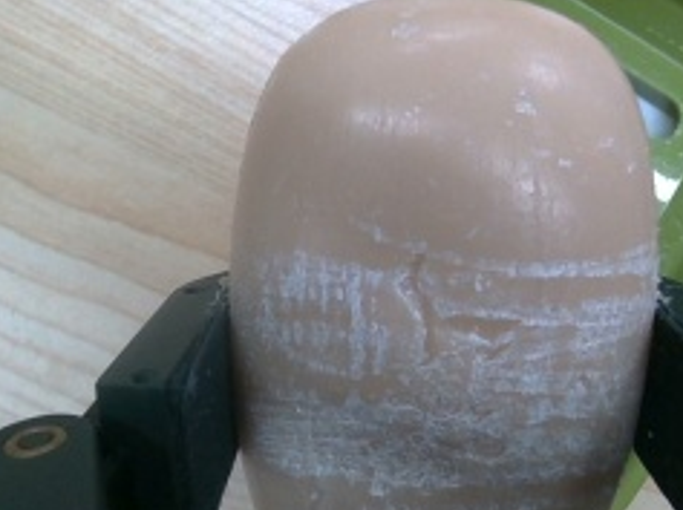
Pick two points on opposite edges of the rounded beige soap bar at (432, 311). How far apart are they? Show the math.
Actual span ≈ 5.3 cm
Edges: (231, 311), (652, 311)
Span in pixels = 652 − 231 = 421 px
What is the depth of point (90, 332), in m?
0.159
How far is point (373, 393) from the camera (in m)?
0.073
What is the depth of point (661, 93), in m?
0.148
